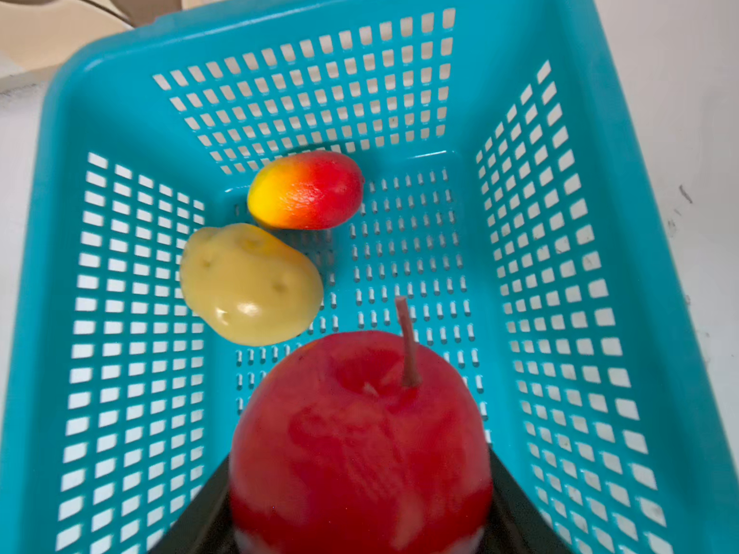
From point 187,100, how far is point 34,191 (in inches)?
3.47

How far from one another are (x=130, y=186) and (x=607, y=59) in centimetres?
24.6

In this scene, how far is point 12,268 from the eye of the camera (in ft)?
0.885

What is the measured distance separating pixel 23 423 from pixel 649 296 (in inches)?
9.73

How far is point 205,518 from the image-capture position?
0.066 m

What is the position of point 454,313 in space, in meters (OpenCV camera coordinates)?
(0.057, 0.023, 0.220)

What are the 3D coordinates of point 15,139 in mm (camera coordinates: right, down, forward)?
(-341, -123, 294)

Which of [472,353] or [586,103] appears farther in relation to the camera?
[472,353]

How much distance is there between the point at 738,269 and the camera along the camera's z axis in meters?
0.207

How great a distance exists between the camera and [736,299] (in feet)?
0.669

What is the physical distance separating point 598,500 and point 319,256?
195mm

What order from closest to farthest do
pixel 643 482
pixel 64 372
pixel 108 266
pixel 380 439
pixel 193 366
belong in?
pixel 380 439
pixel 643 482
pixel 64 372
pixel 108 266
pixel 193 366

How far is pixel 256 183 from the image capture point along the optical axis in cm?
20.5

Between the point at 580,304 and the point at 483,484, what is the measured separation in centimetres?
10.7

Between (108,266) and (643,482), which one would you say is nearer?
(643,482)

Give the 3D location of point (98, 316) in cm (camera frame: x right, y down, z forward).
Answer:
(-14.1, 1.9, 16.2)

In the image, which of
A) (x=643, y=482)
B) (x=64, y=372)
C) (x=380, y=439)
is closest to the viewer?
(x=380, y=439)

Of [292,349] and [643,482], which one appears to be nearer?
[643,482]

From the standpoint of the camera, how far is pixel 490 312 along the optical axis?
0.215 metres

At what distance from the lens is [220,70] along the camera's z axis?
172 mm

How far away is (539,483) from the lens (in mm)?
188

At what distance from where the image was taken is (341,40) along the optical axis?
0.166 m

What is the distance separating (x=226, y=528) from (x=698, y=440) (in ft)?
0.458
